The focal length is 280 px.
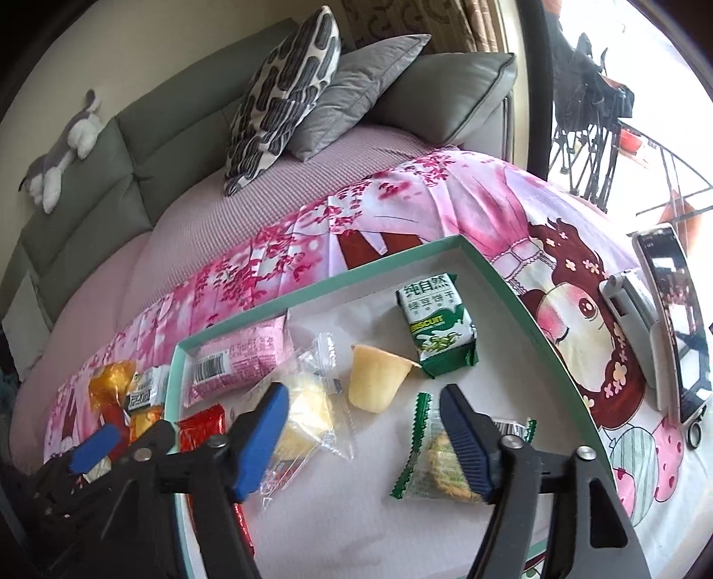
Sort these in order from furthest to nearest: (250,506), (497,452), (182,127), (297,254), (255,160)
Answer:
(182,127) → (255,160) → (297,254) → (250,506) → (497,452)

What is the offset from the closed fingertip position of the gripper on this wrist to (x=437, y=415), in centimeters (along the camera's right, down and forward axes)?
(4.6, 2.6, 2.9)

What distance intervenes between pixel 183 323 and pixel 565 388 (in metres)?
0.383

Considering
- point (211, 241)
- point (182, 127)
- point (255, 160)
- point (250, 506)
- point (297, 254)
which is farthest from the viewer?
point (182, 127)

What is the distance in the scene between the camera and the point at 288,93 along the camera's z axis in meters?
0.351

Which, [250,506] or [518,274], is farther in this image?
[518,274]

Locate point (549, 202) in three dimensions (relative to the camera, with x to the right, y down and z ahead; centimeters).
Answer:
(22.7, -13.6, 25.5)

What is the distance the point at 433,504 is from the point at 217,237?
1.487 ft

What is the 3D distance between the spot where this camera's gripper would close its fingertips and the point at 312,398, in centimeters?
3.9

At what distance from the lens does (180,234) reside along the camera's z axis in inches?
17.42

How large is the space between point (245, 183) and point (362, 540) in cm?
55.2

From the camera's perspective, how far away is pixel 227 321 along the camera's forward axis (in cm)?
22.7

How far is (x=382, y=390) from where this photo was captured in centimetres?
15.9

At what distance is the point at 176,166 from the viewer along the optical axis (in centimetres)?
65.6

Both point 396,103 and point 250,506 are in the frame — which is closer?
point 250,506

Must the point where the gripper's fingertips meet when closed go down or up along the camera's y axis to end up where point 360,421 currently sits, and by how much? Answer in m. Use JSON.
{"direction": "down", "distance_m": 0.035}

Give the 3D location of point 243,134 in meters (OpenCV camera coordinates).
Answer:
(-0.228, -0.348, 0.409)

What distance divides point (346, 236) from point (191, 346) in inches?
8.04

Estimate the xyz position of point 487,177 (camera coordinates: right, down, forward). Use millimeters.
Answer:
(169, -184, 308)

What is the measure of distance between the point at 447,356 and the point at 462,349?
1.1 cm

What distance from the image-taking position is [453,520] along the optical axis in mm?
121

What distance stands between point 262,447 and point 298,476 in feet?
0.338

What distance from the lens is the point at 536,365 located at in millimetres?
156

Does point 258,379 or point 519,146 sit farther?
point 519,146

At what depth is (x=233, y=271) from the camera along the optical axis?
326mm

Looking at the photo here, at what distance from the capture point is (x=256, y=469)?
0.073 m

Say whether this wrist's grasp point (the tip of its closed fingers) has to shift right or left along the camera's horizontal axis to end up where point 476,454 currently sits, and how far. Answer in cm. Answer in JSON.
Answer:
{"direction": "right", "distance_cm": 3.4}
